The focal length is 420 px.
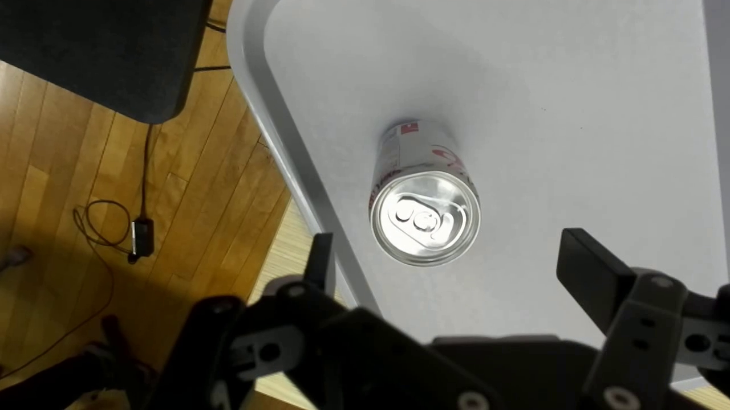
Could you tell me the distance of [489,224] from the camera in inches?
12.52

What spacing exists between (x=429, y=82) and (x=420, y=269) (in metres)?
0.147

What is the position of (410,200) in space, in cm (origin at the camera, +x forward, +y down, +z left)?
(20.1, 0.0, -2.0)

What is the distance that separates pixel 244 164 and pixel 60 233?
2.092 feet

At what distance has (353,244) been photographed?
334mm

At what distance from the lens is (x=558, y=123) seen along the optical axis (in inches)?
11.20

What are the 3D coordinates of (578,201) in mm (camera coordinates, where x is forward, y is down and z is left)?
(305, 1, -153)

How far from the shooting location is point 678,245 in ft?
1.024

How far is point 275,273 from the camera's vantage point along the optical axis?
0.353 m

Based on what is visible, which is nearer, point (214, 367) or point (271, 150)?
point (214, 367)

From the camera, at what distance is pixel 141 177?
45.24 inches

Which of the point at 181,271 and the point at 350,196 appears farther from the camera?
the point at 181,271

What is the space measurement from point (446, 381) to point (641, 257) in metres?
0.313

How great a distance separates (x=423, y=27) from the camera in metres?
0.268

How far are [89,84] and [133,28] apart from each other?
2.04 inches

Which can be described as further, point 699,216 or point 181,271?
point 181,271

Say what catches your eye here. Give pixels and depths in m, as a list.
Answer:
- silver can (425, 219): 0.205 m

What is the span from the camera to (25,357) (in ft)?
4.797
